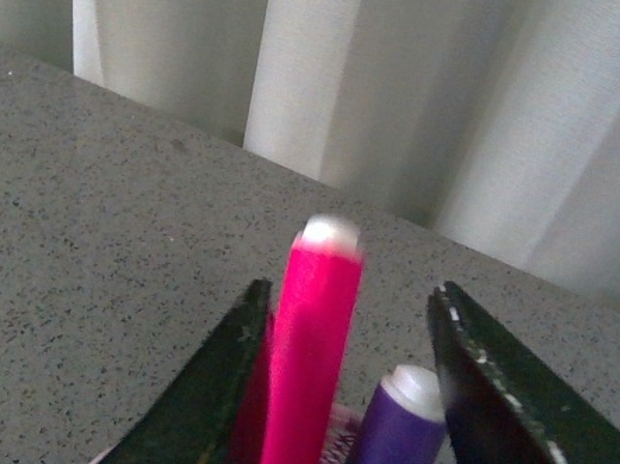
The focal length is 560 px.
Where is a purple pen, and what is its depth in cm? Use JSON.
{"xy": [385, 438], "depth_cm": 9.7}
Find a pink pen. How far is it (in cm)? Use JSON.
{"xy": [305, 366], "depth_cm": 10.3}
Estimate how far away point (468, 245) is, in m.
0.346
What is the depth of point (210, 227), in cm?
30.4
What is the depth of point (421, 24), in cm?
32.6
